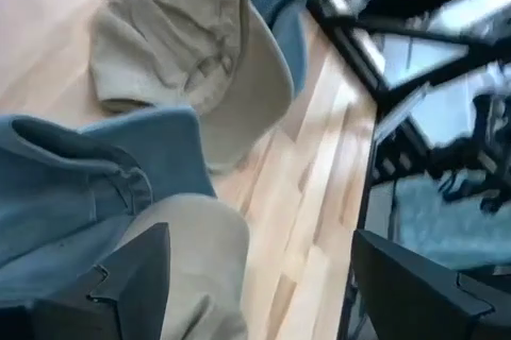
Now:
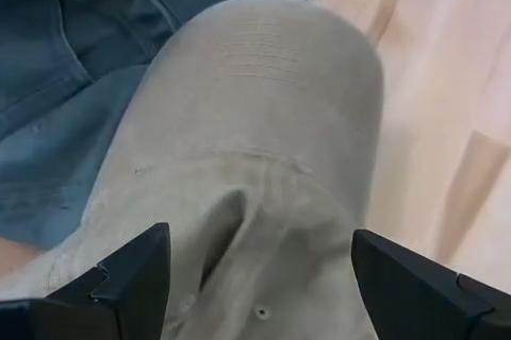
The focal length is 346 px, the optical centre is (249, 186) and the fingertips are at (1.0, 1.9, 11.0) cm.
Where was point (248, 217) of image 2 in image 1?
[210, 309]
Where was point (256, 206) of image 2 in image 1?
[213, 303]
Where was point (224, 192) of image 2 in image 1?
[201, 294]
